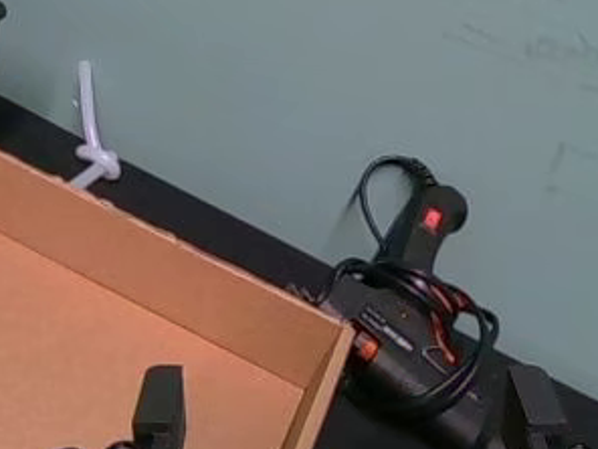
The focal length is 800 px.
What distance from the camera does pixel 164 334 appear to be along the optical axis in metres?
0.349

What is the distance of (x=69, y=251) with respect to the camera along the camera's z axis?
0.357 metres

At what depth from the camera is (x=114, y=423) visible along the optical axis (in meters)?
0.302

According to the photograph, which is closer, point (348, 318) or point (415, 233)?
point (348, 318)

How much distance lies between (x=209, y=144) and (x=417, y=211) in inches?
4.97

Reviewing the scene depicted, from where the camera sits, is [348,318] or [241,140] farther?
[241,140]

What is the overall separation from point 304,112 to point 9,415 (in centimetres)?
20.5

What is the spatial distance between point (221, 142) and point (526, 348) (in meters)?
0.198

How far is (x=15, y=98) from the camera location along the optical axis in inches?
18.43

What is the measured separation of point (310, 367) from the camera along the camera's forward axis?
0.345 meters

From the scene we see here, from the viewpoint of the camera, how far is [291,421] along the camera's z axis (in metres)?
0.333

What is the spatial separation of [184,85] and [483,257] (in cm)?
18.3

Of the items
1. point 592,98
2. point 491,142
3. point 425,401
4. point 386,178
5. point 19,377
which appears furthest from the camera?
point 386,178

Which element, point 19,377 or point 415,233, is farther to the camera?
point 415,233

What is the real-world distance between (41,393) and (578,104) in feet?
0.864

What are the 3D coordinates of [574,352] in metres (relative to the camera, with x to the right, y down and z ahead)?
(0.145, 0.067, 0.422)

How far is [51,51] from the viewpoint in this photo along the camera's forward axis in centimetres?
44.7

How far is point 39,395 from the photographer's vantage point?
300 mm

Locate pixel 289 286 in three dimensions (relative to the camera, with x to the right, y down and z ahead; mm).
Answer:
(-4, 30, 402)

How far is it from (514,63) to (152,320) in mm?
203

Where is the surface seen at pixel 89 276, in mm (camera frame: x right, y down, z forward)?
(-93, 22, 359)

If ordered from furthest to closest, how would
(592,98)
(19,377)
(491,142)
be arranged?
(491,142) > (592,98) > (19,377)

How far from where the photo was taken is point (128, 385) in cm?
31.9
